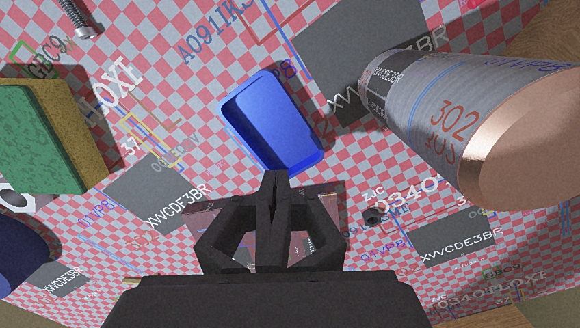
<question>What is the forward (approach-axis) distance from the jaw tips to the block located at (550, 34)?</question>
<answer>1.7 inches</answer>
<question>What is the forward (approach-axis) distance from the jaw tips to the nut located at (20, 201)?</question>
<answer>2.2 inches</answer>
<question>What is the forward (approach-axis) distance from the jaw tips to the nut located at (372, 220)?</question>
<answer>2.3 inches</answer>
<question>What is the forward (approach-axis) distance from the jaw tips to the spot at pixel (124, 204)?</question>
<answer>2.7 inches</answer>
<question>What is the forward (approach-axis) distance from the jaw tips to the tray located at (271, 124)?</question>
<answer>2.5 inches</answer>
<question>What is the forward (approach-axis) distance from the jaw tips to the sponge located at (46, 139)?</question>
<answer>1.3 inches</answer>
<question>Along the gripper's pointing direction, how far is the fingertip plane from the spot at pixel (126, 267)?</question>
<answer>2.6 inches</answer>
